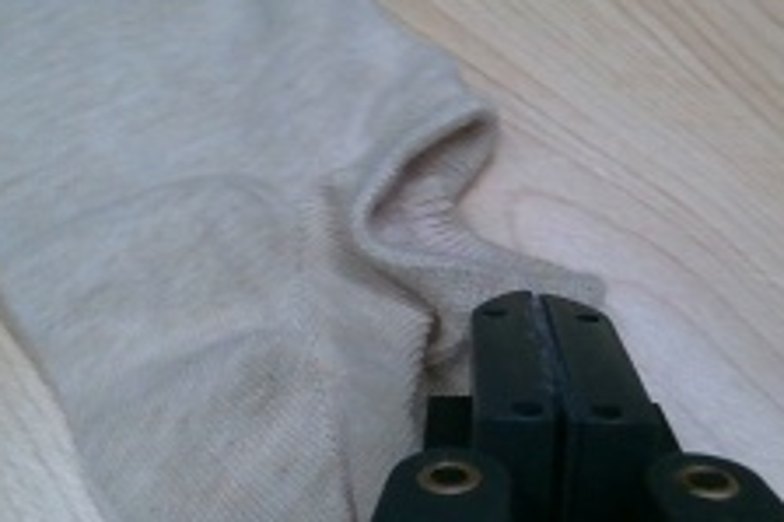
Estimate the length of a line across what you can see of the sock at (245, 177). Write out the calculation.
Real size ≈ 7.8 cm
Edge pixels: (11, 321), (443, 56)
Apparent size = √((443 − 11)² + (321 − 56)²) = 507 px
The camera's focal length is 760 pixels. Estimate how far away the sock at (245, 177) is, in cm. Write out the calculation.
Distance from the camera = focal length × real size ÷ apparent size = 760 × 7.8 ÷ 507 = 11.7 cm
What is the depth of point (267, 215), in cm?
10.7
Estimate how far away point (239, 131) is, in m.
0.12
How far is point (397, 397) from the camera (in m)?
0.10
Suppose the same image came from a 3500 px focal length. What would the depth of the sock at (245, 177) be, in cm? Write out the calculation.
Distance from the camera = focal length × real size ÷ apparent size = 3500 × 7.8 ÷ 507 = 53.8 cm
